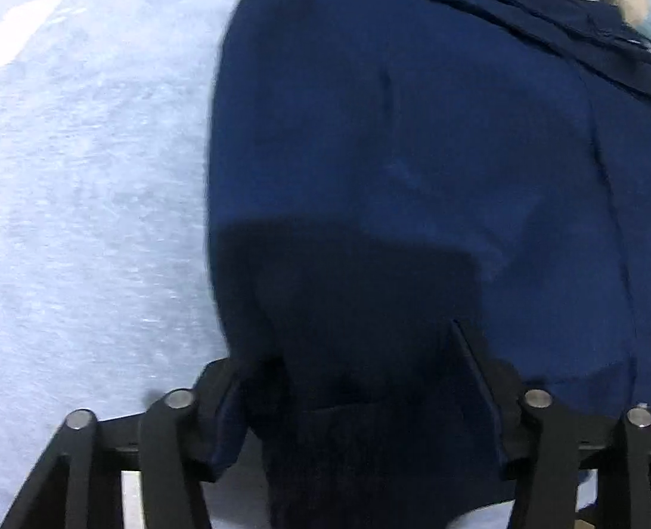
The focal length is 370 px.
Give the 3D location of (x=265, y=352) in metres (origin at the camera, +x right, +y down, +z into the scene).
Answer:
(-0.022, 0.031, 0.126)

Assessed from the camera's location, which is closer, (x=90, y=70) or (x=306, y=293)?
(x=306, y=293)

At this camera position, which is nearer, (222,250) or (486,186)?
(222,250)

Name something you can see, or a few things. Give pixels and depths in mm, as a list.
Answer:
- navy blue jacket [438,152]: 170 mm

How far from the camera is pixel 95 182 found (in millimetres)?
151

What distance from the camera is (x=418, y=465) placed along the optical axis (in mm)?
120

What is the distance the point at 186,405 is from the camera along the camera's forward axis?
79 mm

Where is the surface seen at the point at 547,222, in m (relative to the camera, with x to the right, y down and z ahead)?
(0.121, -0.021, 0.172)

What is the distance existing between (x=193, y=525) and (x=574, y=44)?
0.43m

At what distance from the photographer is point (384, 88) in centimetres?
17.9

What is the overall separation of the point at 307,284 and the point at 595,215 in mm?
188

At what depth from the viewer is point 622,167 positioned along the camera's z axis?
207 millimetres

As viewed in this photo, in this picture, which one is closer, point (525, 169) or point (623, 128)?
point (525, 169)

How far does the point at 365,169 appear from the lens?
156 millimetres

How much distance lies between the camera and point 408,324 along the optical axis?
134mm

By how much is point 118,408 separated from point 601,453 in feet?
0.55

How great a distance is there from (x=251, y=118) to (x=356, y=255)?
7.8cm

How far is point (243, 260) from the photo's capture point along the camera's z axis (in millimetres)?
132
